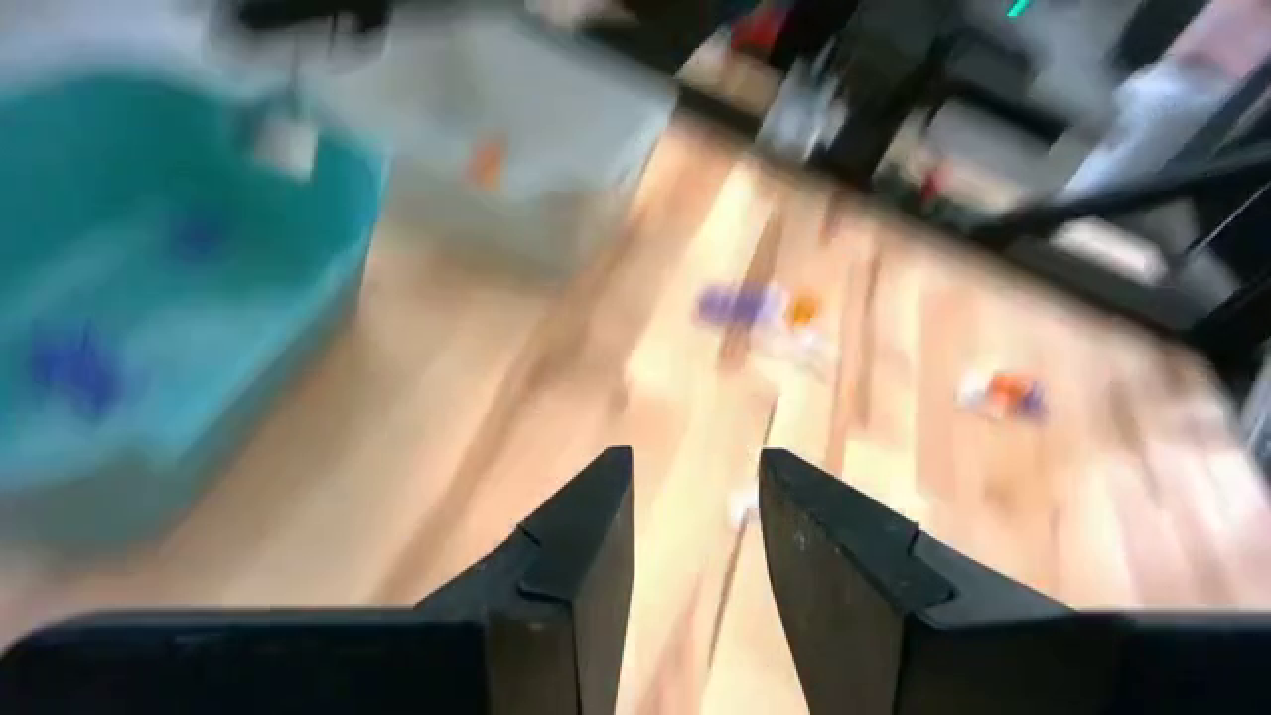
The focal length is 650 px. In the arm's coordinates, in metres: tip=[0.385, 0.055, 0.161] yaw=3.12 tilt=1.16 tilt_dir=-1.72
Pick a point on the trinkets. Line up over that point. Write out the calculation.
Trinkets: pixel (765, 306)
Going straight down, the gripper lands: below the picture
Offset right in the picture ≈ 0.122 m
Offset up in the picture ≈ 0.270 m
Picture right, in the arm's axes = (cos(yaw), sin(yaw)) = (cos(3.12), sin(3.12)) = (-1.000, 0.022)
Picture up, in the arm's axes = (-sin(yaw), cos(yaw)) = (-0.022, -1.000)
Move = offset right × picture right + offset up × picture up = 0.122 × (-1.000, 0.022) + 0.270 × (-0.022, -1.000) = (-0.128, -0.267) m
New position = tip + move = (0.385, 0.055) + (-0.128, -0.267) = (0.257, -0.212) m
Distance to move = √((-0.128)² + (-0.267)²) = 0.296 m
Lined up already (within 0.02 m)? 0.296 ≥ 0.02, so no
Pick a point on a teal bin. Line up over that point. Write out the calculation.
Teal bin: pixel (140, 320)
Going straight down, the gripper lands: below the picture
Offset right in the picture ≈ -0.198 m
Offset up in the picture ≈ 0.152 m
Picture right, in the arm's axes = (cos(yaw), sin(yaw)) = (cos(3.12), sin(3.12)) = (-1.000, 0.022)
Picture up, in the arm's axes = (-sin(yaw), cos(yaw)) = (-0.022, -1.000)
Move = offset right × picture right + offset up × picture up = -0.198 × (-1.000, 0.022) + 0.152 × (-0.022, -1.000) = (0.195, -0.156) m
New position = tip + move = (0.385, 0.055) + (0.195, -0.156) = (0.580, -0.101) m
Distance to move = √(0.195² + (-0.156)²) = 0.250 m
Lined up already (within 0.02 m)? 0.250 ≥ 0.02, so no
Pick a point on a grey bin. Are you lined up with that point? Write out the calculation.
Grey bin: pixel (507, 128)
Going straight down, the gripper lands: below the picture
Offset right in the picture ≈ -0.071 m
Offset up in the picture ≈ 0.385 m
Picture right, in the arm's axes = (cos(yaw), sin(yaw)) = (cos(3.12), sin(3.12)) = (-1.000, 0.022)
Picture up, in the arm's axes = (-sin(yaw), cos(yaw)) = (-0.022, -1.000)
Move = offset right × picture right + offset up × picture up = -0.071 × (-1.000, 0.022) + 0.385 × (-0.022, -1.000) = (0.063, -0.387) m
New position = tip + move = (0.385, 0.055) + (0.063, -0.387) = (0.448, -0.332) m
Distance to move = √(0.063² + (-0.387)²) = 0.392 m
Lined up (within 0.02 m)? 0.392 ≥ 0.02, so no
